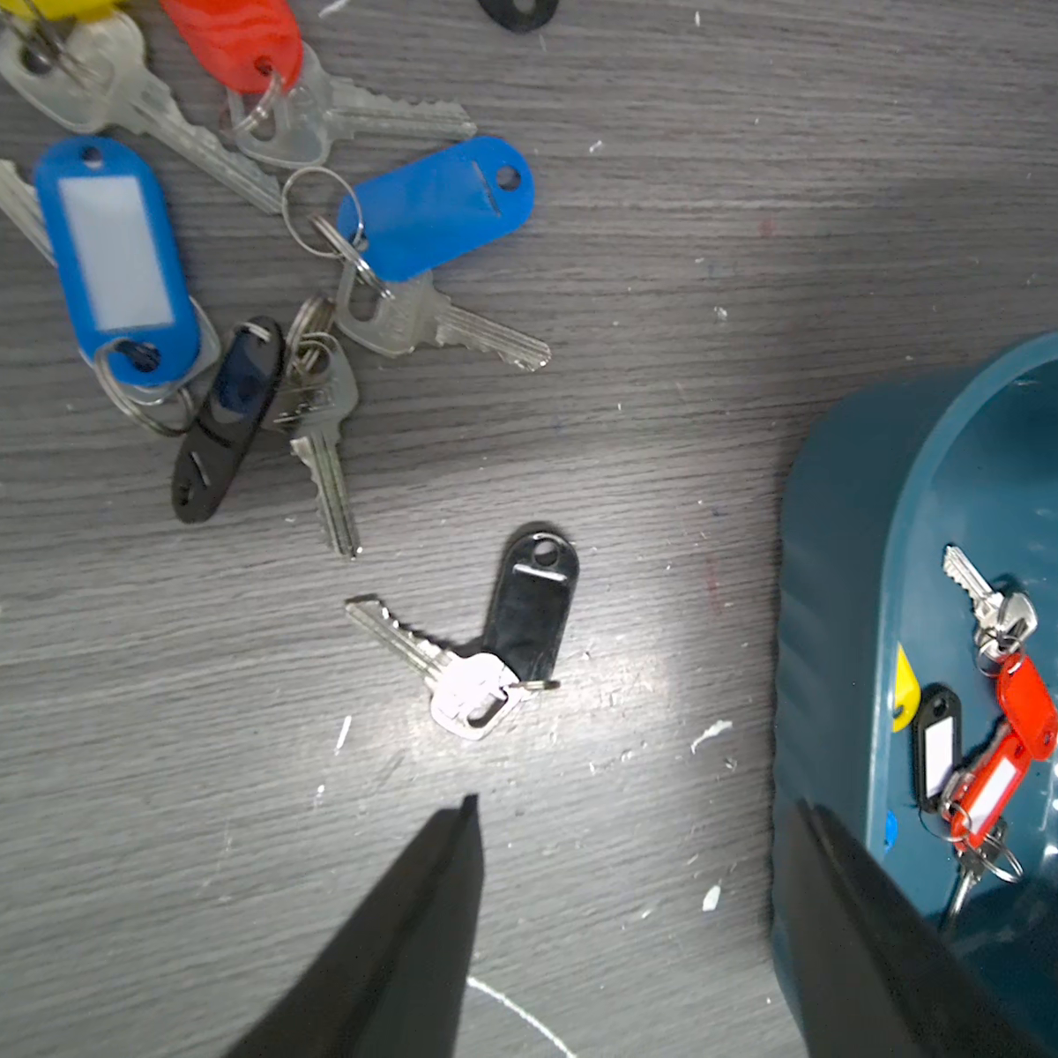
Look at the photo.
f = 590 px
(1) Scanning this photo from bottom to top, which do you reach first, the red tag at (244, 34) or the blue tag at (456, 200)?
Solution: the blue tag
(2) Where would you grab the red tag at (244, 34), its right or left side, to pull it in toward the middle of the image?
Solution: right
